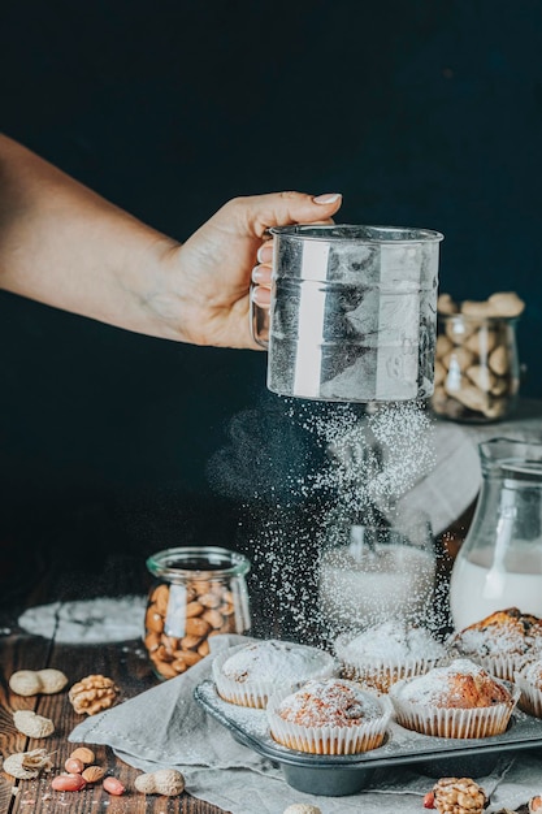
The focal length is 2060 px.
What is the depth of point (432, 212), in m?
1.739
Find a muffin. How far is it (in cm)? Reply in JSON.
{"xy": [455, 701], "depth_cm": 118.9}
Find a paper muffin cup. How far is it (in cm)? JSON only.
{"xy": [452, 717], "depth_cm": 118.7}
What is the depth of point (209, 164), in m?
1.549
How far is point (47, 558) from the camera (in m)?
1.634
